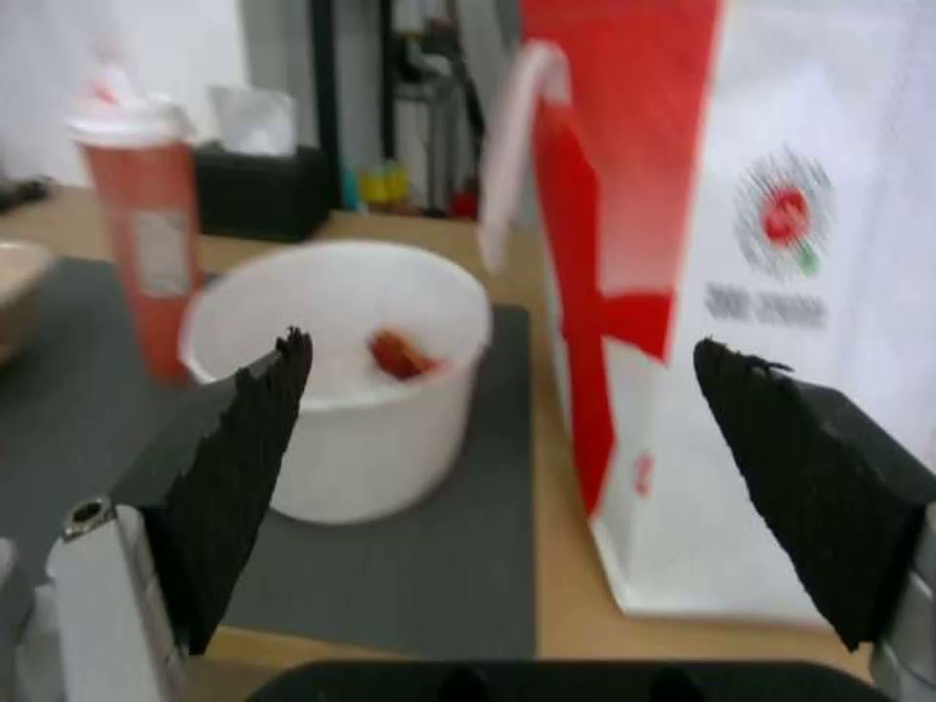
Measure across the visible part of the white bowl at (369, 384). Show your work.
Real size ≈ 22.8 cm
Edges: (286, 250), (433, 487)
Size in the image = √((433 - 286)² + (487 - 250)²) = 279 px
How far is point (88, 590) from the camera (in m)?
0.060
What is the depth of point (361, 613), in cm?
30.4
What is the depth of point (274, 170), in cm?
71.4
